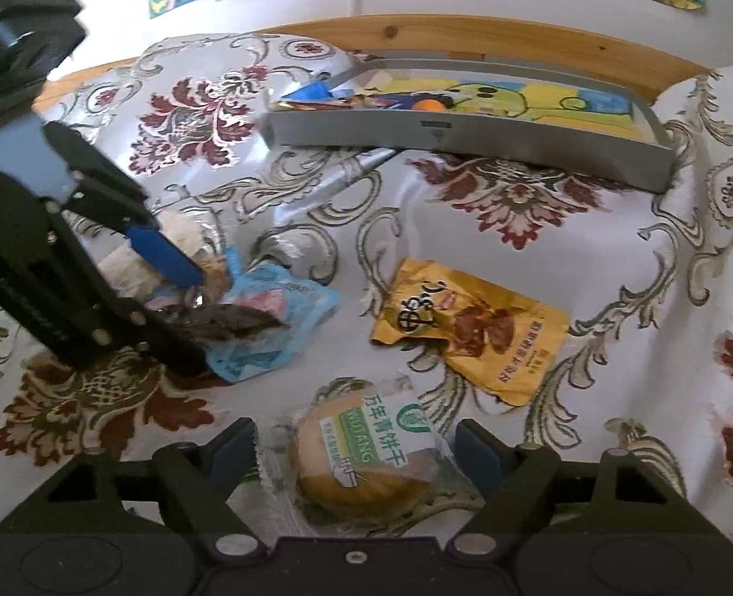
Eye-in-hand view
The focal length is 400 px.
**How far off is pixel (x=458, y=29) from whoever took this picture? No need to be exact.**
45 centimeters

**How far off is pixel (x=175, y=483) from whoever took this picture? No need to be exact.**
7 centimeters

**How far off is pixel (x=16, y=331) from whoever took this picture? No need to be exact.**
21 centimeters

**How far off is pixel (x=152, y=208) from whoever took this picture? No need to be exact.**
31 centimeters

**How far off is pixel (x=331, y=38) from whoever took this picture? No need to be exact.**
52 centimeters

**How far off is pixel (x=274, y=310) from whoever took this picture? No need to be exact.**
23 centimeters

